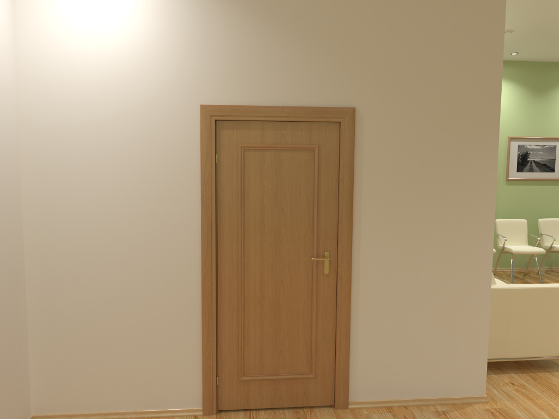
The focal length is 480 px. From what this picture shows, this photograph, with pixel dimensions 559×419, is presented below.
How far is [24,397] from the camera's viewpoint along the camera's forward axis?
314 centimetres

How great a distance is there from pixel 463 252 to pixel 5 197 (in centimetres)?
301

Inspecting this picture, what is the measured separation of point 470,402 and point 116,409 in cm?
252

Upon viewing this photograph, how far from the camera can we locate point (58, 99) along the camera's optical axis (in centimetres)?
306

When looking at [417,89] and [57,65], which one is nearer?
[57,65]

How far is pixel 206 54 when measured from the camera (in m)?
3.13

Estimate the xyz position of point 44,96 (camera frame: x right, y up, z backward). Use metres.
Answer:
(-1.48, 0.71, -3.05)

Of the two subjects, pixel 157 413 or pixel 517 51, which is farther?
pixel 517 51

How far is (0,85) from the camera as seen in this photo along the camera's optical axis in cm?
281

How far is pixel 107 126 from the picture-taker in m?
3.11

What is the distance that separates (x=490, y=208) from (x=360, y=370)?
1478 mm

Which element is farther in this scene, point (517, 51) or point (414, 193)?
point (517, 51)

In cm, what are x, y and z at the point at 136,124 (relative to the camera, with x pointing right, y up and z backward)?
(-93, 55, -313)

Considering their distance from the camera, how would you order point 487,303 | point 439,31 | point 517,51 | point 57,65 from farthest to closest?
point 517,51 → point 487,303 → point 439,31 → point 57,65

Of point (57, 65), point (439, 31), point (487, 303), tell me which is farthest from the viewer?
point (487, 303)

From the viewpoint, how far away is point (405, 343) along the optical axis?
11.4 feet

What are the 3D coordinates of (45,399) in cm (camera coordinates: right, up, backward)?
(-157, -127, -325)

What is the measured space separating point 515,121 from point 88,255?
6.91 meters

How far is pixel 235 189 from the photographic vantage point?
324 centimetres

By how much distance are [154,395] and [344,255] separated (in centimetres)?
161

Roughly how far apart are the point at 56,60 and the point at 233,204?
1.43m

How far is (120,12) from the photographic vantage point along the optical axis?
3.05 m

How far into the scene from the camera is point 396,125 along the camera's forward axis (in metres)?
3.30
